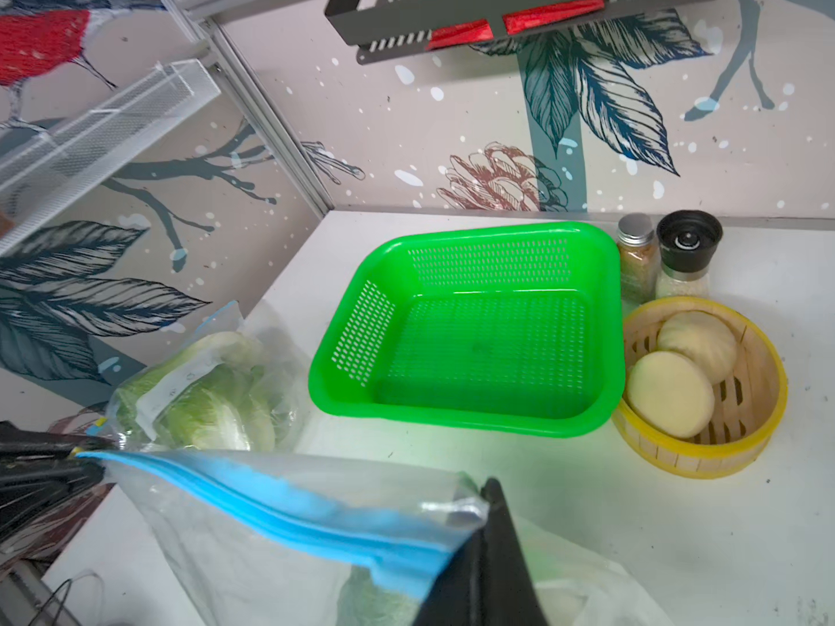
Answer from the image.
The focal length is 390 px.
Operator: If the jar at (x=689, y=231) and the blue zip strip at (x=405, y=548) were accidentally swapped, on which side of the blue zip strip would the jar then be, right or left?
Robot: left
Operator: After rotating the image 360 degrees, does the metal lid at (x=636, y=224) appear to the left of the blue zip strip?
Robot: no
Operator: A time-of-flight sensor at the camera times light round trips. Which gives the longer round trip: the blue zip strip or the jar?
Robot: the jar
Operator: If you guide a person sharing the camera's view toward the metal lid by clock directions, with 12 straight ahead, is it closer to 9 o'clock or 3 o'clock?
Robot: 3 o'clock
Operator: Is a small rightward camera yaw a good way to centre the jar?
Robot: yes
